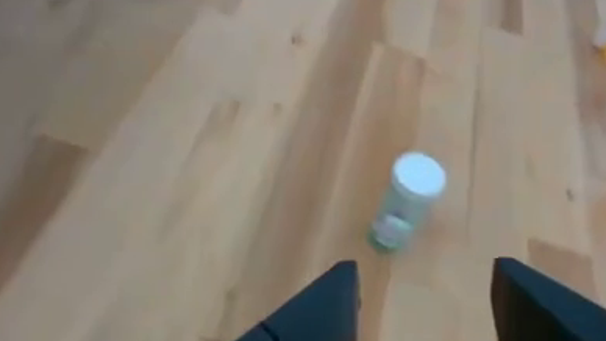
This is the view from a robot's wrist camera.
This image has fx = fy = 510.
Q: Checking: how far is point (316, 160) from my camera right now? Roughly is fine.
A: approx. 32 cm
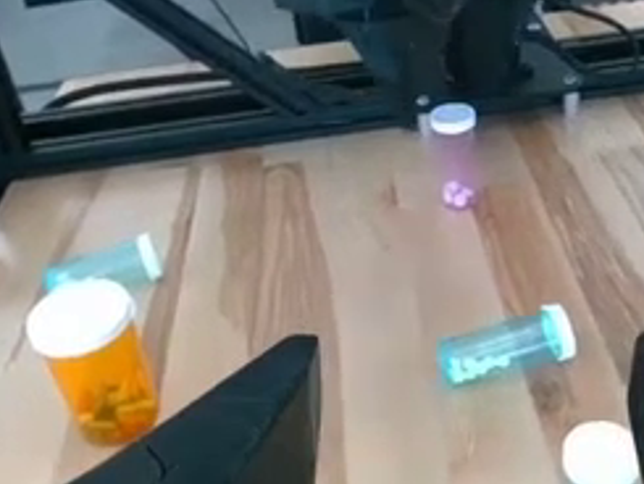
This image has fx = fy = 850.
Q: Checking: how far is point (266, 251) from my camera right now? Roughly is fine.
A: approx. 52 cm
